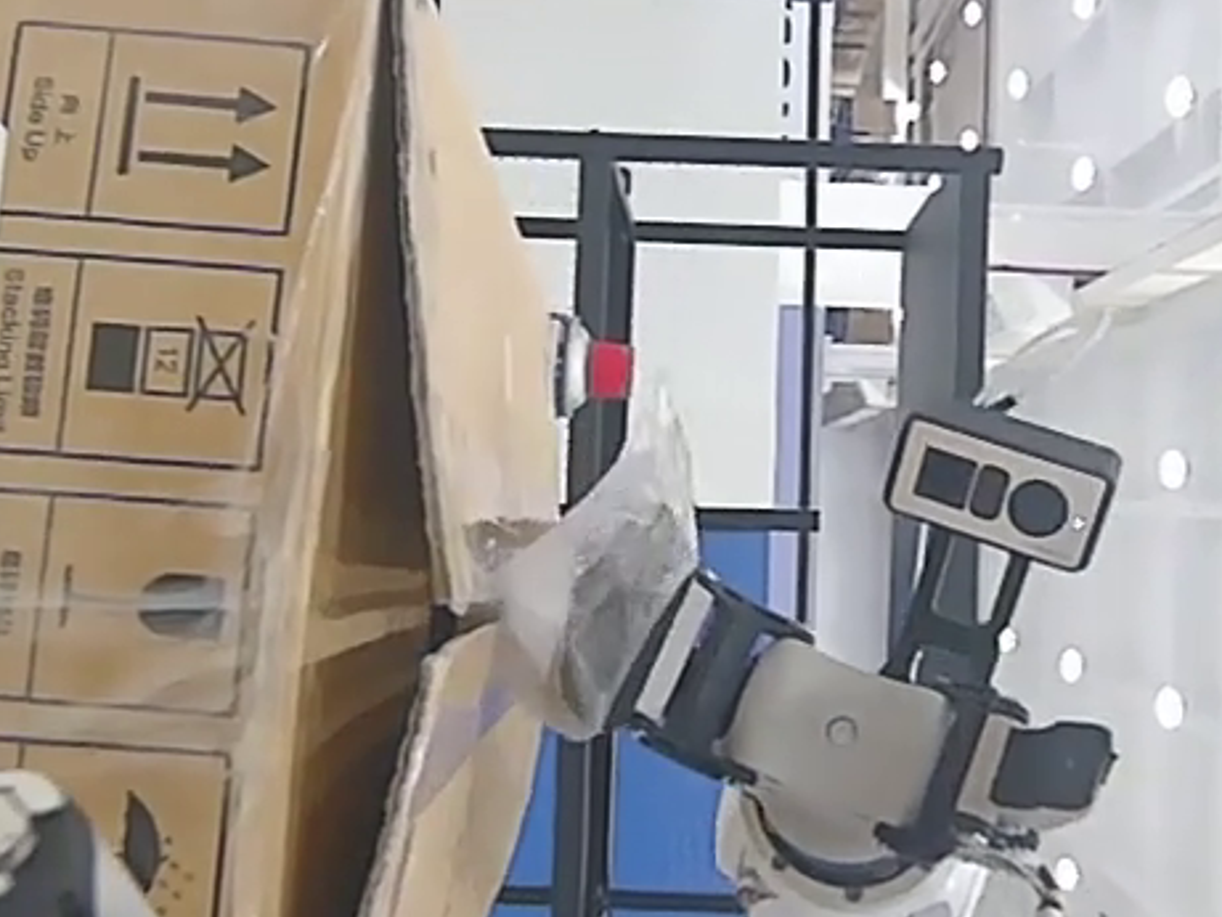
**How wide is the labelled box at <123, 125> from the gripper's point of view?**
1.2 inches

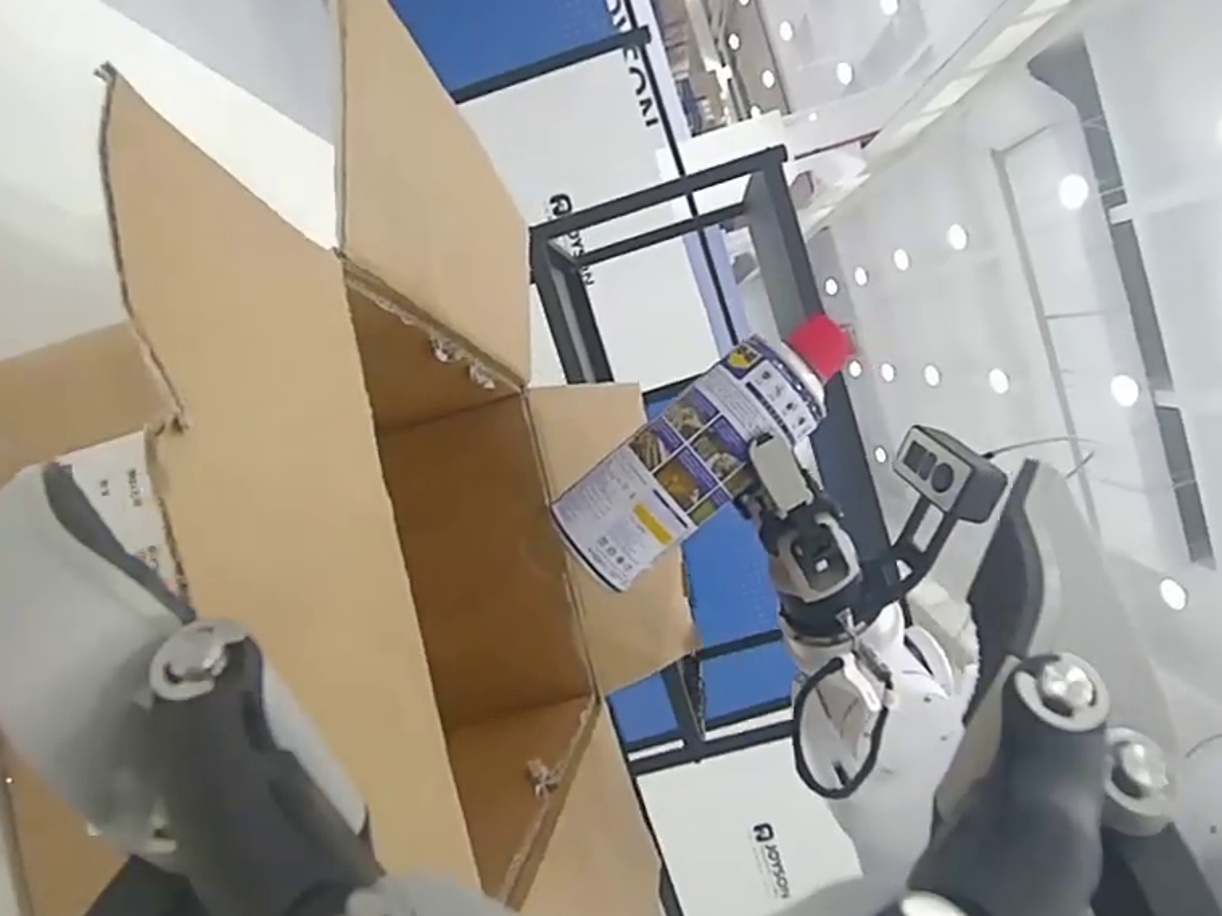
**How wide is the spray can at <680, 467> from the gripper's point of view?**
2.6 inches

